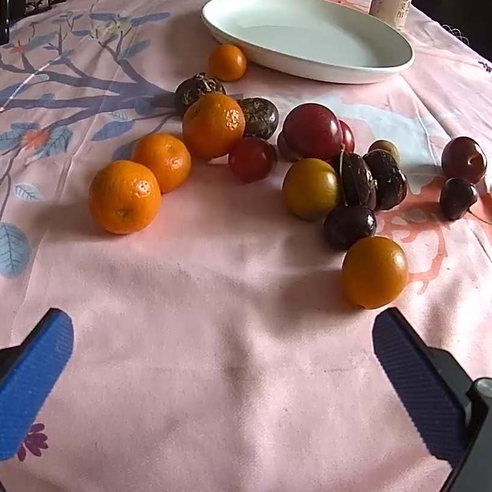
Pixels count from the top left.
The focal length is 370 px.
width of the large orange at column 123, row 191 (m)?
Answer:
0.039 m
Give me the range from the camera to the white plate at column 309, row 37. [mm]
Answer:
426 mm
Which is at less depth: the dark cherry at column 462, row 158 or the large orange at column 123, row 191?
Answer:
the large orange
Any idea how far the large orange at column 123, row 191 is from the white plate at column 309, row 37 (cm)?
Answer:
35.6 cm
